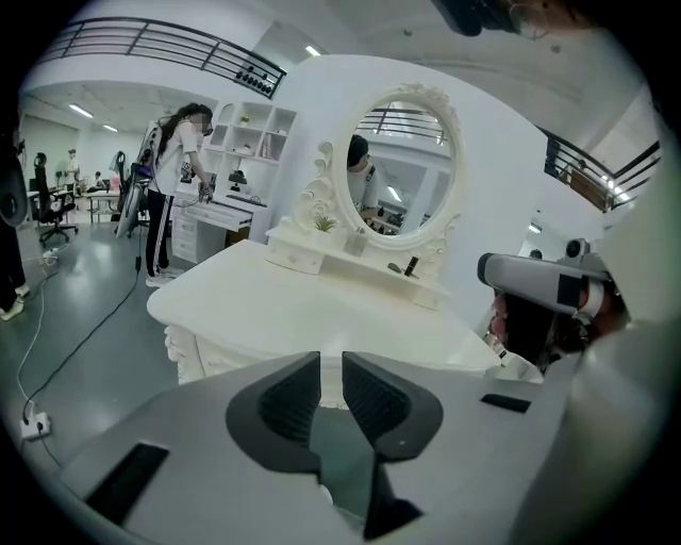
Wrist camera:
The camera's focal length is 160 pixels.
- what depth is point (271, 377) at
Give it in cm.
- 7.5 cm
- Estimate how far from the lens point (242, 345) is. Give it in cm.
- 20.3 cm
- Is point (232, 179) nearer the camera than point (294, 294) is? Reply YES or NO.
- NO
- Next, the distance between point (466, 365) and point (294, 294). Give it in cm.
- 48.8 cm
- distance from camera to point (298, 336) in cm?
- 26.5 cm
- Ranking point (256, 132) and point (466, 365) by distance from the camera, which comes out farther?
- point (256, 132)
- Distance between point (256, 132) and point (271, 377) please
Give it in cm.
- 220.7 cm
